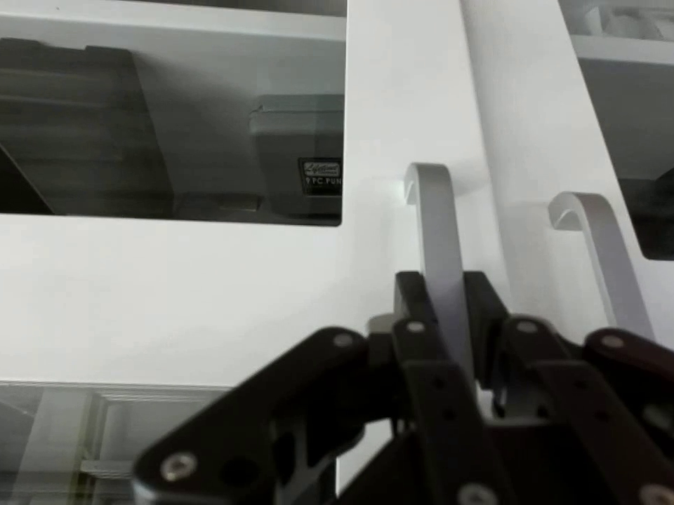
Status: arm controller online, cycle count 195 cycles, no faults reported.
Please report the distance between the lens and the spot at pixel column 47, row 366. I need it in mm. Answer in a sentence.
=> From where the picture was taken, the spot at pixel column 47, row 366 is about 181 mm away.
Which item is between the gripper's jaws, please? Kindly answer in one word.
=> Handle
Camera-to-spot at pixel column 59, row 34 range? I need it in mm. Answer in a sentence.
=> The camera's distance to the spot at pixel column 59, row 34 comes out to 369 mm.
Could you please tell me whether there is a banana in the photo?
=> No, there is no banana in the photo.
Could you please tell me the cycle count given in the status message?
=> The cycle count is 195 cycles.
Could you estimate how far the label at column 320, row 177 is from the camera? I need it in mm. Answer in a sentence.
=> The camera sees the label at column 320, row 177 at a depth of 444 mm.
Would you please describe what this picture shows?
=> A dark robotic gripper is closing around a pale curved handle on a white cabinet with glass panels, with a second similar handle beside it and some items visible behind the glass.
